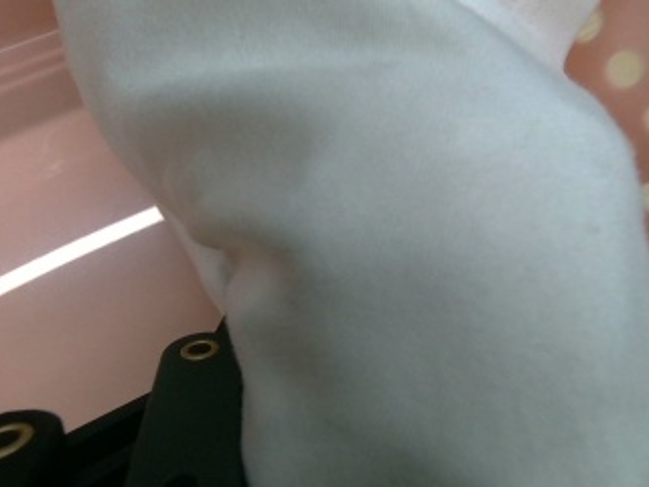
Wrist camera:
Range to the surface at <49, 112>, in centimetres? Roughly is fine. 15
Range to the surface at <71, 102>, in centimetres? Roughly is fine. 15
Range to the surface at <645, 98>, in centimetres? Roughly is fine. 10
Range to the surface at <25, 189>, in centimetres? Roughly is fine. 14
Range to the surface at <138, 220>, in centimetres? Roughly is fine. 14
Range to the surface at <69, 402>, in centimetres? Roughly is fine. 13
